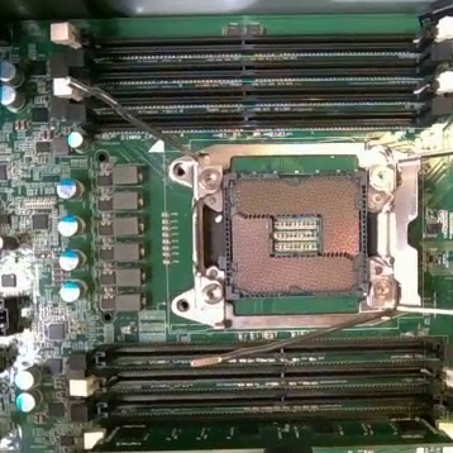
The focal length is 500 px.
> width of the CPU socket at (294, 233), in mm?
85 mm
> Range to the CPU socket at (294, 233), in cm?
20.8 cm
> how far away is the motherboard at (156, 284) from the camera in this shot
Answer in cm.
20.9 cm
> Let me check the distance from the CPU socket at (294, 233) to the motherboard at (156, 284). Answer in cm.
6.1 cm
